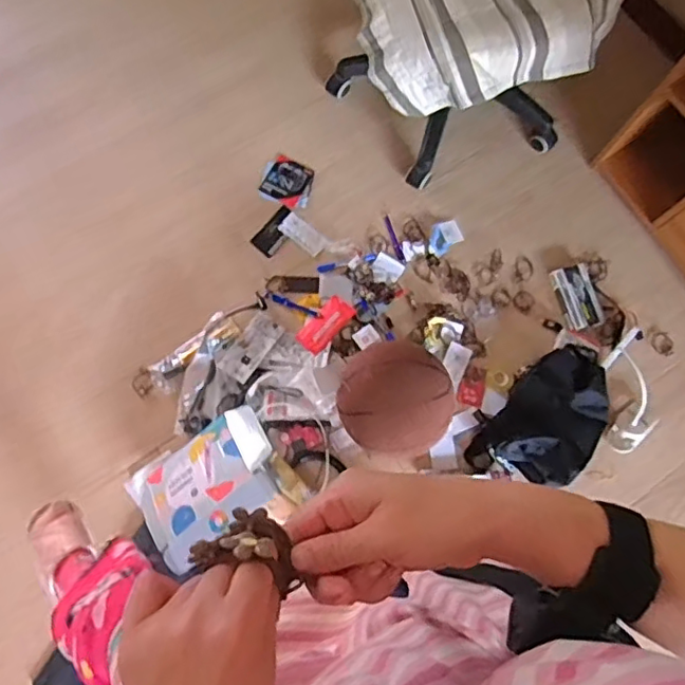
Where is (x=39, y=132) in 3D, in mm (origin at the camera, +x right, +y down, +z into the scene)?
(-747, -518, 1538)

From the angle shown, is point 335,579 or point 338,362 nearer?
point 335,579

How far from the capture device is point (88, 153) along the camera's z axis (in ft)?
5.019

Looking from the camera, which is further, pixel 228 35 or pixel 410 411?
pixel 228 35

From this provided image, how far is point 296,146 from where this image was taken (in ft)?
4.969

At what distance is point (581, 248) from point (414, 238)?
0.394 meters

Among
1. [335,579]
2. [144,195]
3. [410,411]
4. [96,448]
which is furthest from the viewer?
[144,195]

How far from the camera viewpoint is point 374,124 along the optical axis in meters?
1.528

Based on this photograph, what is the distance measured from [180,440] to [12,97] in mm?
974

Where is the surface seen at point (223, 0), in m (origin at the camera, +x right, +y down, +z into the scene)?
(-0.301, -0.864, 1.579)

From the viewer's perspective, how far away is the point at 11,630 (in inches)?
49.64

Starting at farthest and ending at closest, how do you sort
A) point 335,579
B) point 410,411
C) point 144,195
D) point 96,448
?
point 144,195, point 96,448, point 410,411, point 335,579

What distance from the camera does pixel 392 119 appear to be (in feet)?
5.048

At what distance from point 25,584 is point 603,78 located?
1884 mm

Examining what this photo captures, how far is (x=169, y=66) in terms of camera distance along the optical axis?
1.579m

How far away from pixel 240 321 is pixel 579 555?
1.108 meters

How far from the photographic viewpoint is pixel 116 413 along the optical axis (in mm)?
1364

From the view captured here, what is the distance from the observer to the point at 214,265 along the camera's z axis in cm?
144.0

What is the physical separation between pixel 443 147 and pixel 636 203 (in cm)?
48.9

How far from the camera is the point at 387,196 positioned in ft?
4.887

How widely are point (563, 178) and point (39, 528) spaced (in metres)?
1.361

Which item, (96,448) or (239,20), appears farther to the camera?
(239,20)

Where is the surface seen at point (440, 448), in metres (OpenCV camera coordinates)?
(0.207, 0.225, 1.365)
